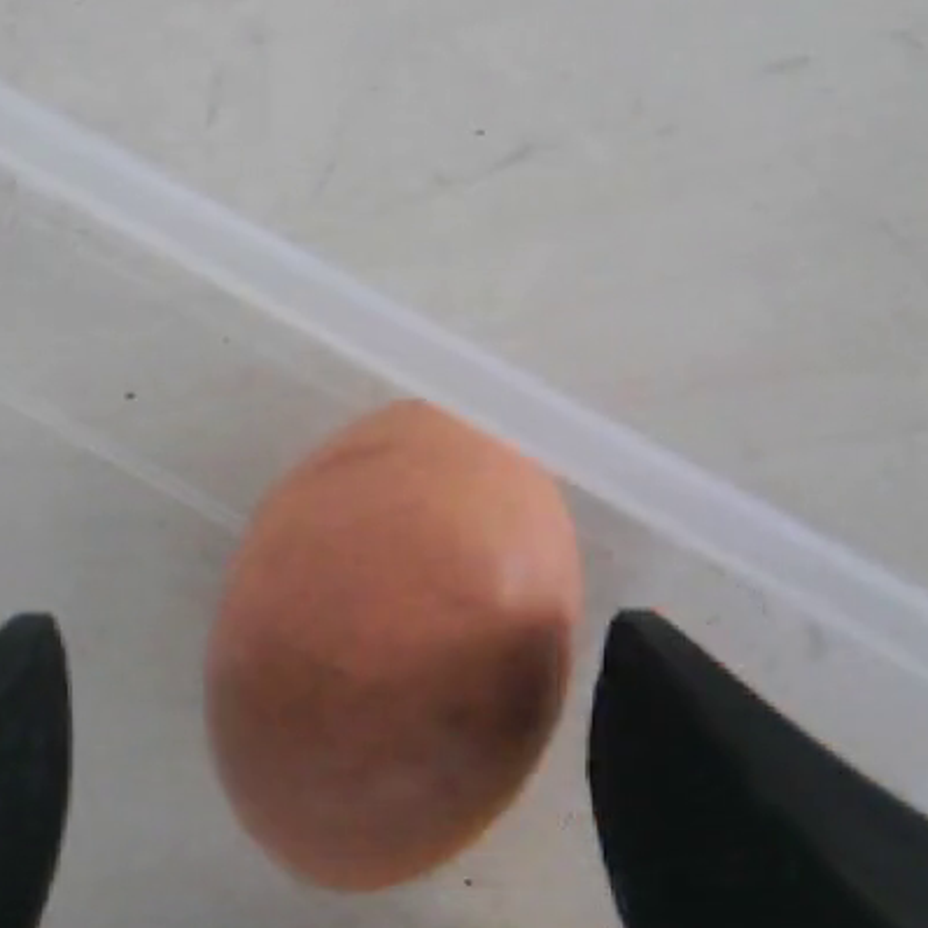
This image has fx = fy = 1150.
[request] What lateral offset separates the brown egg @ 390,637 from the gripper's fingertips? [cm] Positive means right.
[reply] 0.5
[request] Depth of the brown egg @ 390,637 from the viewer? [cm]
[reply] 11.5
